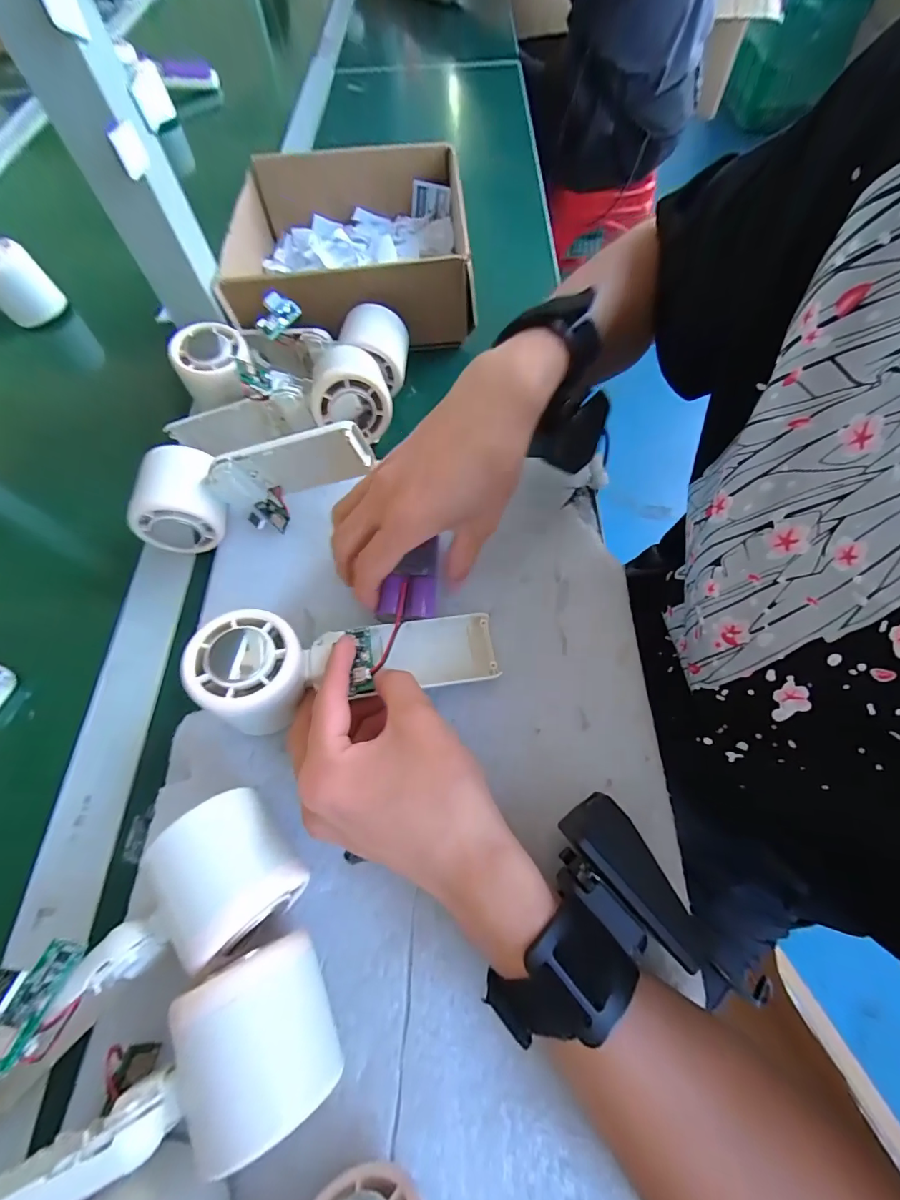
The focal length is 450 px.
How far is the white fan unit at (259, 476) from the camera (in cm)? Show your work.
Edges: (128, 502), (369, 471)
Physical size ≈ 16.4 cm
Size in pixels = √((369 - 128)² + (502 - 471)²) = 243 px
Depth = focal length · physical size / size in pixels = 450 · 16.4 / 243 = 30.4 cm
